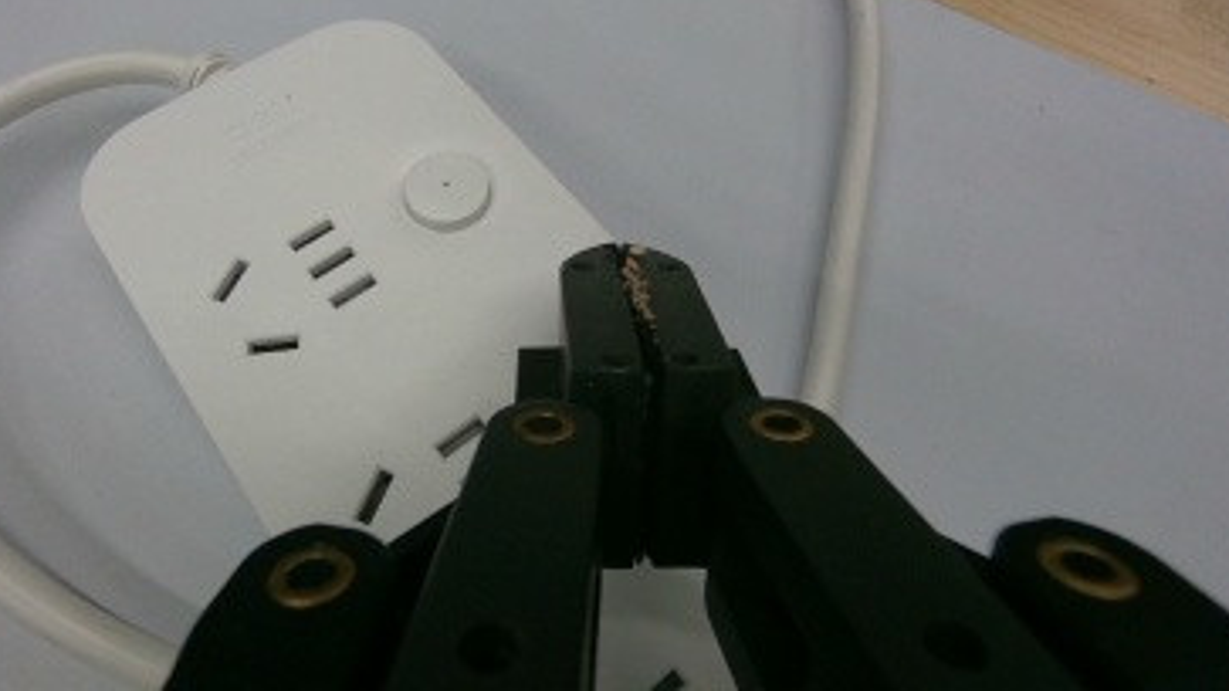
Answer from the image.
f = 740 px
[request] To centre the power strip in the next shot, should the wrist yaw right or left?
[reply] Left
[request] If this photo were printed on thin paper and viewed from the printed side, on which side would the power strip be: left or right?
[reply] Left
